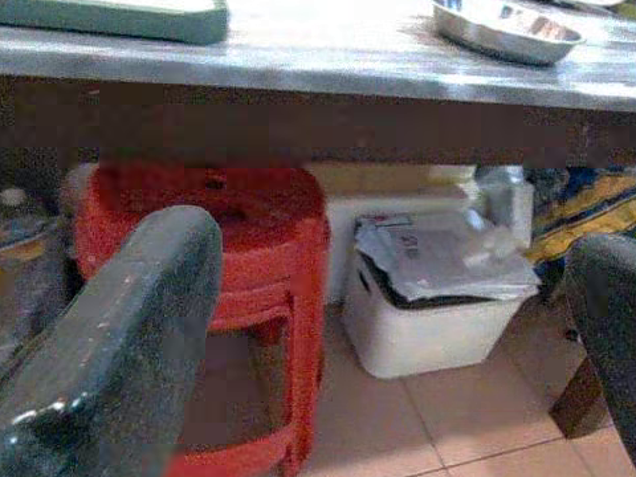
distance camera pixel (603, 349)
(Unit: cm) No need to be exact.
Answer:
Around 9 centimeters
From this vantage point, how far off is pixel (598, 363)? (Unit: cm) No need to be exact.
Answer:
Around 9 centimeters
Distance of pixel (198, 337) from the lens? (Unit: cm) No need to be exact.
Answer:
Around 9 centimeters
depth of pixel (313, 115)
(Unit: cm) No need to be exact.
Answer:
Around 41 centimeters
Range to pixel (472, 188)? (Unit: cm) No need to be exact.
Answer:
Around 116 centimeters
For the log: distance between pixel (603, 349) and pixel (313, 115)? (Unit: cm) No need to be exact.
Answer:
Around 35 centimeters
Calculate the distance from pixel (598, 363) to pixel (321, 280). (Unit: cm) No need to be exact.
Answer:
Around 62 centimeters
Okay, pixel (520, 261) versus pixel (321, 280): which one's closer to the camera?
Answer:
Pixel (321, 280)
